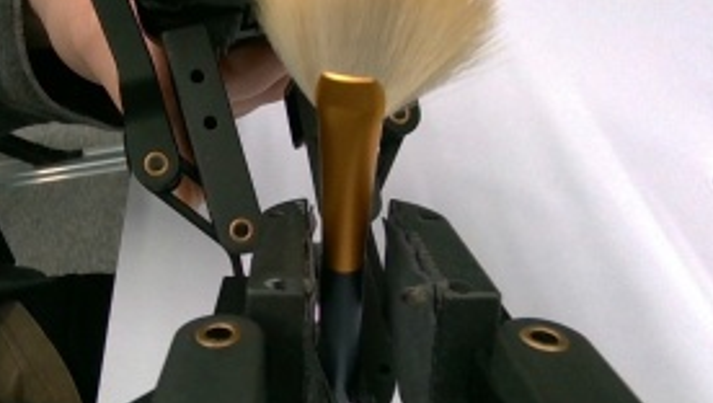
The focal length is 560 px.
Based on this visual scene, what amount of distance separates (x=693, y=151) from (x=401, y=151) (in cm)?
14.8

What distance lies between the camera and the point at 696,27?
1.232ft

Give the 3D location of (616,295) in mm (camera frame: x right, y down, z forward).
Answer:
(112, 41, 258)

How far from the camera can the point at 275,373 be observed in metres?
0.075

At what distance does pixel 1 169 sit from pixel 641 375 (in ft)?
4.598

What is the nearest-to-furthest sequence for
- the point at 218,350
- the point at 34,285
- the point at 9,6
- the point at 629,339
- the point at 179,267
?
the point at 218,350, the point at 9,6, the point at 629,339, the point at 179,267, the point at 34,285

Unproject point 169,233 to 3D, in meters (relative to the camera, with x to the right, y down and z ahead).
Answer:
(-0.103, 0.018, 0.298)

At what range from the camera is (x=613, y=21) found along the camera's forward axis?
38.7 centimetres

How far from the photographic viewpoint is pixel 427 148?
0.325 metres

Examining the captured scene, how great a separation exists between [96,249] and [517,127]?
97.7 cm

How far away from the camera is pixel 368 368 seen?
0.100 m

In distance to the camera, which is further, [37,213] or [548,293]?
[37,213]

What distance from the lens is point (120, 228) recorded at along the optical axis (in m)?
1.105

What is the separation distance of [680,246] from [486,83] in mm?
143

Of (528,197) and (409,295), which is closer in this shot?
(409,295)

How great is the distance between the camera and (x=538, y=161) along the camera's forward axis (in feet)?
1.024

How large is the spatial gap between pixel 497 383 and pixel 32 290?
1.358ft

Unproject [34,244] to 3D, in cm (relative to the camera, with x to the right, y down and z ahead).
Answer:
(-66.9, 8.9, 109.7)

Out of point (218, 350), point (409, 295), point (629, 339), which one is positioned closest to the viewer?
point (218, 350)

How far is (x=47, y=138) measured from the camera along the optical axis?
129.4 centimetres

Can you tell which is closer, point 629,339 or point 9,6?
point 9,6

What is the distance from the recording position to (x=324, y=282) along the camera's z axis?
0.095m
